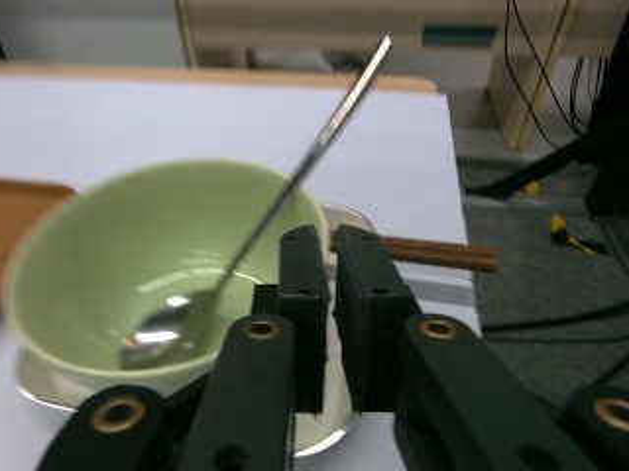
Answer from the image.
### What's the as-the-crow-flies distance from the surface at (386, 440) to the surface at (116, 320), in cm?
about 13.1cm

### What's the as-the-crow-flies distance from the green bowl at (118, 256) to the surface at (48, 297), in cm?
about 4.3cm

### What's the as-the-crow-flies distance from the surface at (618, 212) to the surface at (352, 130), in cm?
about 120.8cm

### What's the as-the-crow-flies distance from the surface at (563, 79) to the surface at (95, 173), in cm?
about 152.6cm

